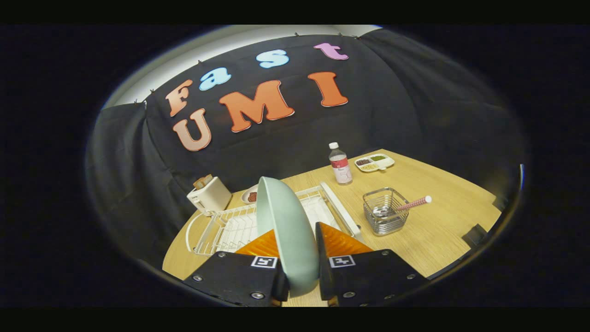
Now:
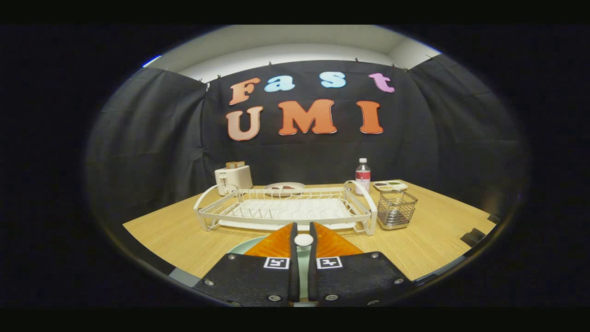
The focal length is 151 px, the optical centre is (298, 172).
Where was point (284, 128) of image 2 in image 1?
[235, 124]
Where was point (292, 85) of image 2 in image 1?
[228, 76]
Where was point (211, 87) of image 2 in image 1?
[149, 104]
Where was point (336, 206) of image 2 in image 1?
[319, 209]
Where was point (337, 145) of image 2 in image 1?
[301, 126]
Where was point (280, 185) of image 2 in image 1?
[258, 188]
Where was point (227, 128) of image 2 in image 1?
[180, 141]
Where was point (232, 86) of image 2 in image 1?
[167, 96]
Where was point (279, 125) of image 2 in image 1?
[229, 123]
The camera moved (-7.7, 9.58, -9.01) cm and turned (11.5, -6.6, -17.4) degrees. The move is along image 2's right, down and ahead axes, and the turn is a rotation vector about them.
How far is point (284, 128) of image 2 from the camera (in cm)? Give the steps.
In image 1: (235, 124)
Lens distortion: too large to triangulate
Estimated depth ≈ 84.9 cm
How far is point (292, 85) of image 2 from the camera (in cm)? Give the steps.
In image 1: (228, 76)
Lens distortion: too large to triangulate
Estimated depth ≈ 80.7 cm
